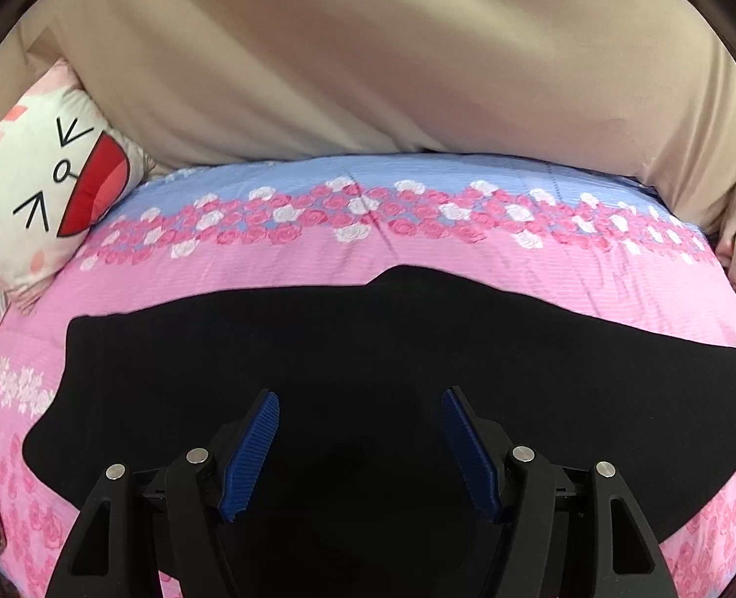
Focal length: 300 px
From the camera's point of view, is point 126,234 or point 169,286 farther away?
point 126,234
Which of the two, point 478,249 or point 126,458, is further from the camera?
point 478,249
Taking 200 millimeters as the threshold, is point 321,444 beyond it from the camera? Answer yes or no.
No
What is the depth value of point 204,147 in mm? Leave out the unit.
389
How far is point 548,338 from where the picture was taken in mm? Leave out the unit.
198
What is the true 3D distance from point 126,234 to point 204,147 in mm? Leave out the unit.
181
